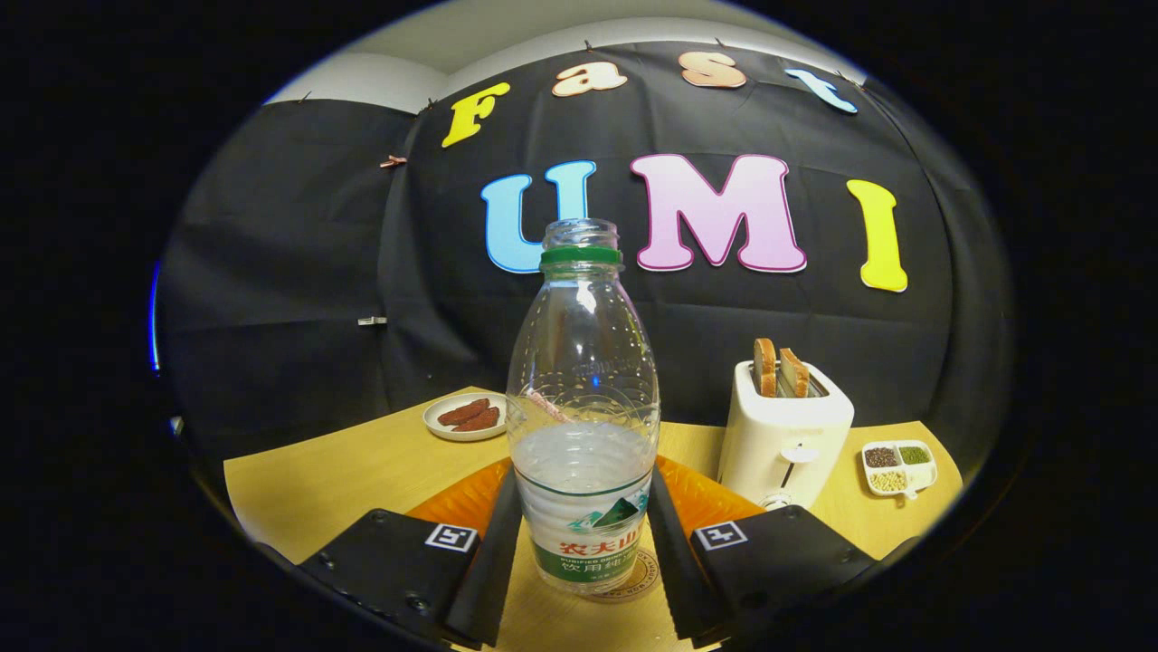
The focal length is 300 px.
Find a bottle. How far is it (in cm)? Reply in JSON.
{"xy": [581, 381], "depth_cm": 9.8}
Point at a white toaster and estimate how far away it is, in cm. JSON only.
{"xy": [785, 433], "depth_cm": 19.0}
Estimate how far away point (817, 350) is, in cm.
45.0
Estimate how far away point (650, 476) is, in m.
0.108
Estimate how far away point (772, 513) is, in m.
0.066
